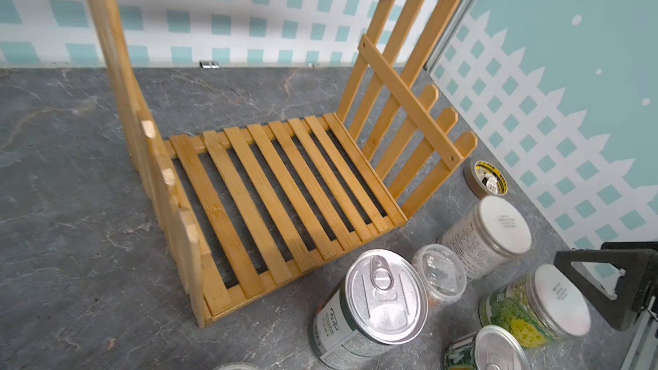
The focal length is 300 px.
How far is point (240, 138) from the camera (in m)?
0.389
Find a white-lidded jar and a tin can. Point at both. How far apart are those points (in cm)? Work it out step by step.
White-lidded jar: at (488, 238), depth ≈ 36.9 cm
Tin can: at (371, 317), depth ≈ 22.7 cm
Gap across the image ≈ 16.2 cm
Depth gap = 36.9 − 22.7 = 14.2 cm
Distance = √(gap across the image² + depth gap²) = √(16.2² + 14.2²) = 21.5 cm
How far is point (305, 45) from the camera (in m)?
0.578
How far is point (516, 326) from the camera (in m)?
0.372
